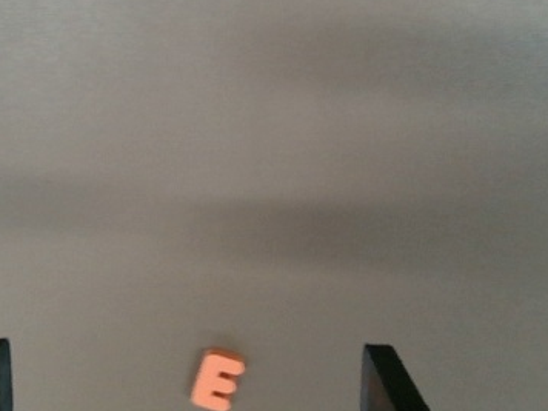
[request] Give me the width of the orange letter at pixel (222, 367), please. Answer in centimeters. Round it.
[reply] 2
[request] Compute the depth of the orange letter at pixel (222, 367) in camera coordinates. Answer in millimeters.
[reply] 312
